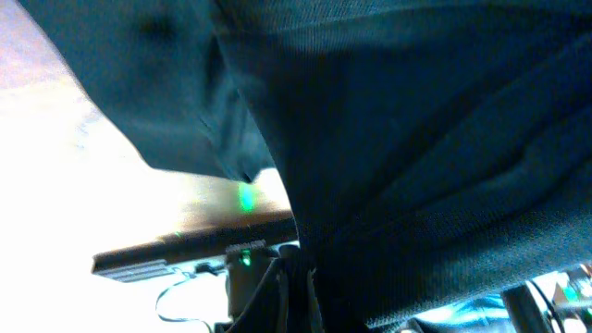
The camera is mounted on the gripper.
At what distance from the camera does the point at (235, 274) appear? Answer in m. 0.327 metres.
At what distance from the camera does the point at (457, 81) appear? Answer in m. 0.147 metres.
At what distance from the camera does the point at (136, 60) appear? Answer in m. 0.141 metres.
